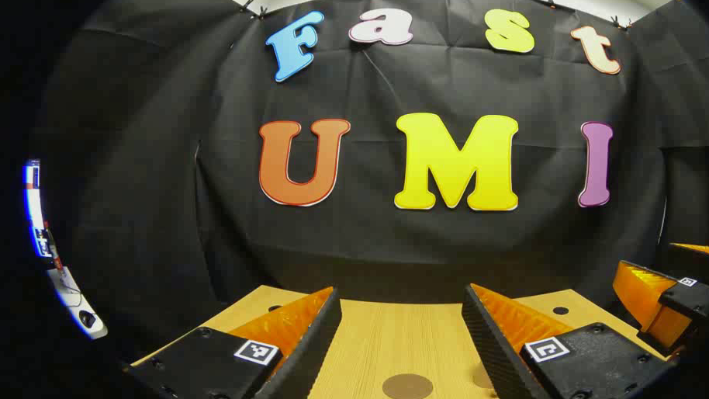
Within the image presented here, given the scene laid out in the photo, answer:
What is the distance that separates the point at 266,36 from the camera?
734 millimetres

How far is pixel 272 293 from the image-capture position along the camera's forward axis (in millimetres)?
681

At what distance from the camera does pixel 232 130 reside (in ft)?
2.378

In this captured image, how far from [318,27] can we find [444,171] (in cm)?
75.1

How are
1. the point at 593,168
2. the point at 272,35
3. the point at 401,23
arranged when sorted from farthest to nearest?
1. the point at 272,35
2. the point at 401,23
3. the point at 593,168

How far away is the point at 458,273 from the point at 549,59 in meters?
0.856

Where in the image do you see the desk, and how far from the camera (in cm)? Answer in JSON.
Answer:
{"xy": [376, 346], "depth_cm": 44.0}

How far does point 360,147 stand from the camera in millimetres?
666

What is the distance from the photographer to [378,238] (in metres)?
0.650

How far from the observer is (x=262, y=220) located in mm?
723

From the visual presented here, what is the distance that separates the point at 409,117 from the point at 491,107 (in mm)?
239

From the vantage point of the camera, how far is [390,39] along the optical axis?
2.088 ft

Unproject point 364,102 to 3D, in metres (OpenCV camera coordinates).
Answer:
(0.020, -0.320, 0.666)

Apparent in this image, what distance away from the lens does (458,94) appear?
23.07 inches

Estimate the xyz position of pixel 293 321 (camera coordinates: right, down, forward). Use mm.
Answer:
(-34, 69, 107)

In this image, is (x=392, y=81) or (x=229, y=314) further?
(x=392, y=81)

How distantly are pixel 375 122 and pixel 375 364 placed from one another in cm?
67.1

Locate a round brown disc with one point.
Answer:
[407, 386]

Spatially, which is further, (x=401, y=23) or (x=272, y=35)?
(x=272, y=35)
